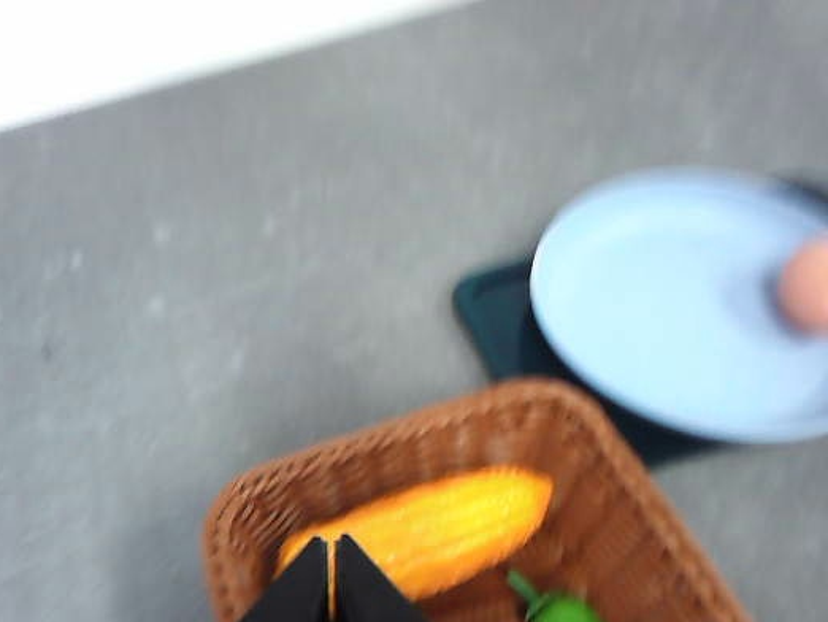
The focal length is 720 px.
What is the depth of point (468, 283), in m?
0.486
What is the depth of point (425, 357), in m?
0.460
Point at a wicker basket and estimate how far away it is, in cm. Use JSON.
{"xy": [614, 546], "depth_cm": 33.3}
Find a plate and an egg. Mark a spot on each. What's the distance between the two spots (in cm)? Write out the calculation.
Plate: at (657, 268), depth ≈ 47.6 cm
Egg: at (805, 273), depth ≈ 41.6 cm
Offset across the image ≈ 6.0 cm
Depth offset = 47.6 - 41.6 = 6.0 cm
Straight-line distance = sqrt(offset across the image^2 + depth offset^2) = sqrt(6.0^2 + 6.0^2) = 8.5 cm
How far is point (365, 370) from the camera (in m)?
0.459
